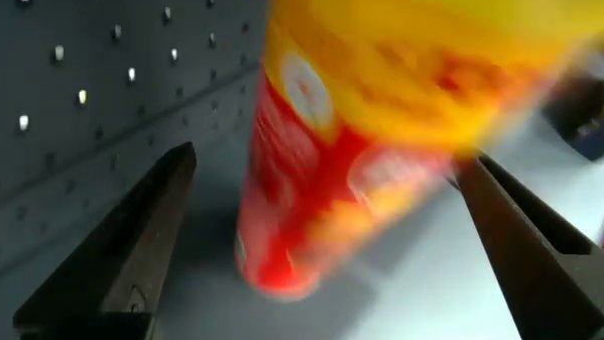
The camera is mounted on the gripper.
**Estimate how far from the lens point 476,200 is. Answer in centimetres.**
approximately 11.1 centimetres

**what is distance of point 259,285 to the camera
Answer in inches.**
approximately 7.4 inches

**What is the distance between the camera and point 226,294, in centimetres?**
approximately 19.0 centimetres

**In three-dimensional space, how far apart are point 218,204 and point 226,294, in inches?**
approximately 2.2 inches

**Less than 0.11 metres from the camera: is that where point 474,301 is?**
no

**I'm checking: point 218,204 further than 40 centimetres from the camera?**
no

